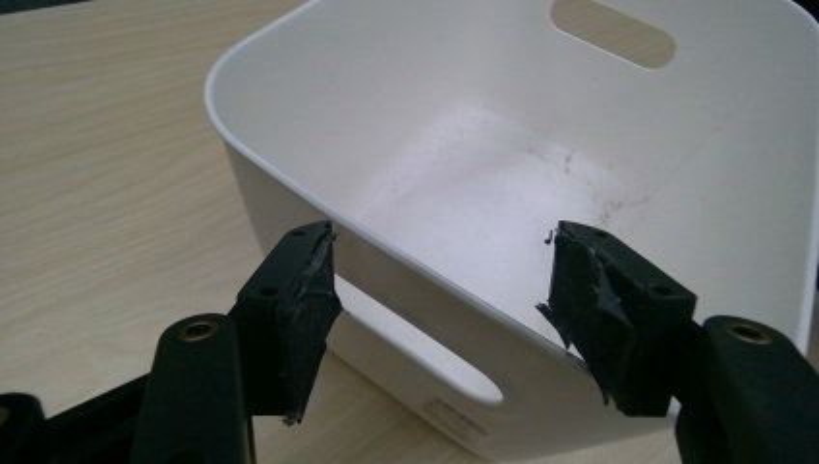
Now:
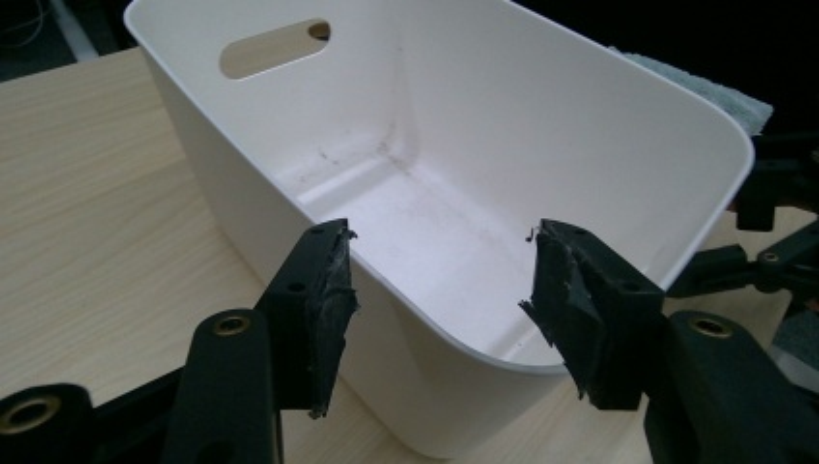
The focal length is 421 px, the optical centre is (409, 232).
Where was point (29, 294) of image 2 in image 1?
[79, 213]
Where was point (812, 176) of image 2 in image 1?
out of view
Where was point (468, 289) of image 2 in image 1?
[511, 276]
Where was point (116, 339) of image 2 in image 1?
[155, 270]
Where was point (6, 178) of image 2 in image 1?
[70, 97]
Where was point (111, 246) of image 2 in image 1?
[159, 178]
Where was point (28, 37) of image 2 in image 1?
out of view
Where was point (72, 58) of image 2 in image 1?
out of view
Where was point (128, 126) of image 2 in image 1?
[188, 61]
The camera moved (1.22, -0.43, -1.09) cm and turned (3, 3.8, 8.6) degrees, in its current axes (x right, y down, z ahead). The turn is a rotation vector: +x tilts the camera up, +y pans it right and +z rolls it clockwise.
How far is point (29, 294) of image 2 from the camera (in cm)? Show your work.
Match in image 1: (79, 213)
Lens distortion: small
Without the rotation = (79, 213) rotated by (-3, -3.8, -8.6) degrees = (33, 289)
Parallax in y = 289 - 294 = -5 px, too small to triangulate
Depth: about 25.9 cm
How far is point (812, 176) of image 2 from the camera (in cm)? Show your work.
Match in image 1: out of view, so can't triangulate
Depth: about 22.0 cm
